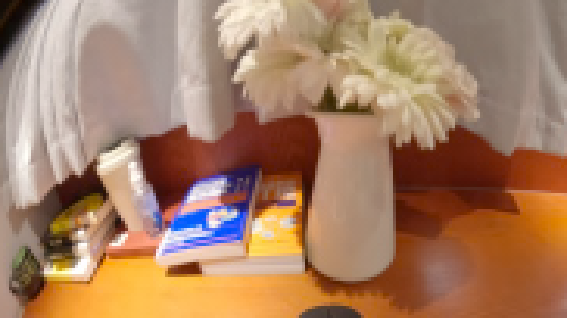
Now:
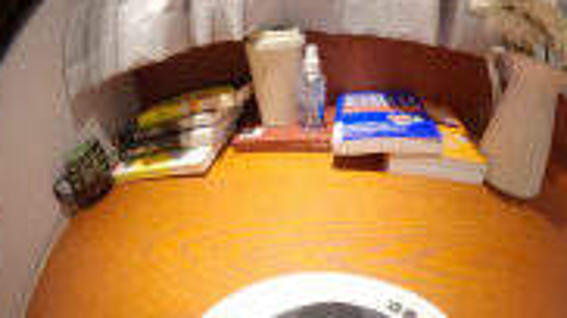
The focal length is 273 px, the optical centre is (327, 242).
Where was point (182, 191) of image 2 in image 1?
[77, 297]
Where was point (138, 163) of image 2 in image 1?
[55, 267]
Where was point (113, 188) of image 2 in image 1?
[44, 286]
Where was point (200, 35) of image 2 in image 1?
[57, 174]
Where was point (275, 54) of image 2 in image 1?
[112, 176]
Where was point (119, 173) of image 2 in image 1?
[46, 273]
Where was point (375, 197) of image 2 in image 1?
[186, 307]
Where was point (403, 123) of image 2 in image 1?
[215, 223]
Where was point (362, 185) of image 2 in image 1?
[181, 293]
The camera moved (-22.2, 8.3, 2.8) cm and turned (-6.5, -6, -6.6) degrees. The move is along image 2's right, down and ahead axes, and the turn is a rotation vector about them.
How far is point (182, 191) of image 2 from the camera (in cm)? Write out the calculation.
Match in image 1: (77, 297)
Lens distortion: too large to triangulate
Depth by eye ≈ 34.7 cm
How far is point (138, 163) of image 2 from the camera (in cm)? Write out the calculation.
Match in image 1: (55, 267)
Lens distortion: too large to triangulate
Depth by eye ≈ 37.1 cm
